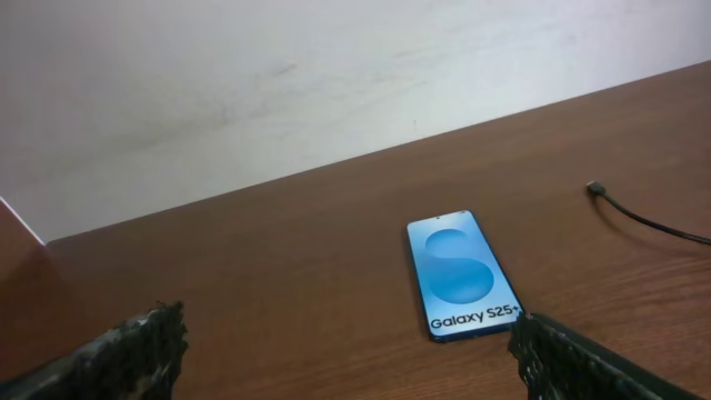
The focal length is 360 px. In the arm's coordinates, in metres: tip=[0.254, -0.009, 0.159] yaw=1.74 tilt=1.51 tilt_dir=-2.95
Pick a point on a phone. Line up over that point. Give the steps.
Phone: pixel (472, 307)
Spot straight below the gripper: below the image
Offset right in the image ≈ 0.054 m
Offset up in the image ≈ 0.147 m
Image right, in the arm's axes = (cos(yaw), sin(yaw)) = (cos(1.74), sin(1.74)) = (-0.168, 0.986)
Image up, in the arm's axes = (-sin(yaw), cos(yaw)) = (-0.986, -0.168)
Move = offset right × image right + offset up × image up = 0.054 × (-0.168, 0.986) + 0.147 × (-0.986, -0.168) = (-0.154, 0.029) m
New position = tip + move = (0.254, -0.009) + (-0.154, 0.029) = (0.100, 0.020) m
Distance to move = √((-0.154)² + 0.029²) = 0.157 m
Lined up before moving (within 0.02 m)? 0.157 ≥ 0.02, so no
